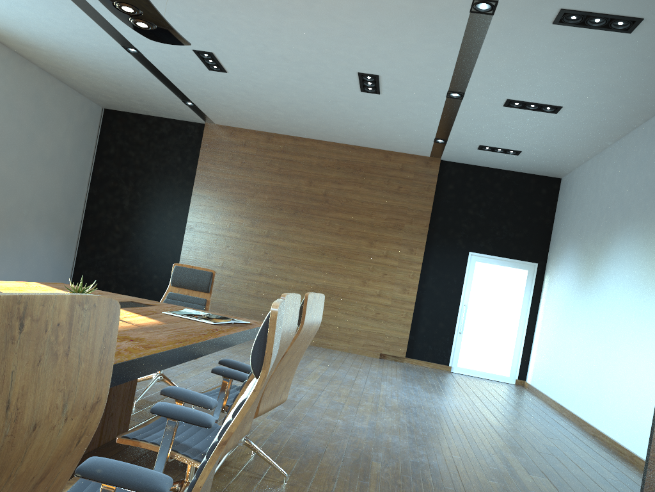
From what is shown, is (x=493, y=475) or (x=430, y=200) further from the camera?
(x=430, y=200)

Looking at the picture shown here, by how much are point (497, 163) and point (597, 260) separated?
115 inches

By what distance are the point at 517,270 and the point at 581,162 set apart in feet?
7.10

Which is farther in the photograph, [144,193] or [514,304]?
[144,193]

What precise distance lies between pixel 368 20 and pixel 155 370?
4.33 meters

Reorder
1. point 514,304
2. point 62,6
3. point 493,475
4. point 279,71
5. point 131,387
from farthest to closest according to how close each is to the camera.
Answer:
point 514,304 > point 279,71 > point 62,6 > point 493,475 > point 131,387

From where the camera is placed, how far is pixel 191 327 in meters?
3.28

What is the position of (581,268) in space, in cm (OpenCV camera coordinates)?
(360, -6, 803)

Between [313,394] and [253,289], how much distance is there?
4716mm

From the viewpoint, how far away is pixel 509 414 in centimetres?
693

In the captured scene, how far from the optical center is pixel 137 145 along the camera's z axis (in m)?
10.9

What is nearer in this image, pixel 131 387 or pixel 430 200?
pixel 131 387

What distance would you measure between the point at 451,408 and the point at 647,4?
4405mm

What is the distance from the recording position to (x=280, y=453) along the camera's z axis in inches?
151

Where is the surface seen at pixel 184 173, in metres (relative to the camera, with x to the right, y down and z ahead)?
(-2.72, -1.86, 10.77)

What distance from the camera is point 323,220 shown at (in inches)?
407

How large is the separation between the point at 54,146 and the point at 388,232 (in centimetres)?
599

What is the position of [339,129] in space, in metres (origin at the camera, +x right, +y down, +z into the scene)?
(0.21, -2.37, 9.41)

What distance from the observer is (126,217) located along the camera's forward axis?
10.9m

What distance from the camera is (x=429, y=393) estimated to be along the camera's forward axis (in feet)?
24.2

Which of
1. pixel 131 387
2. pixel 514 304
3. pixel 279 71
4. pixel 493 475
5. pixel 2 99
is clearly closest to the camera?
pixel 131 387

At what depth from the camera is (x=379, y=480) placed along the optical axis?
3660 millimetres

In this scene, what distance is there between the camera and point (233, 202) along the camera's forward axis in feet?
34.6
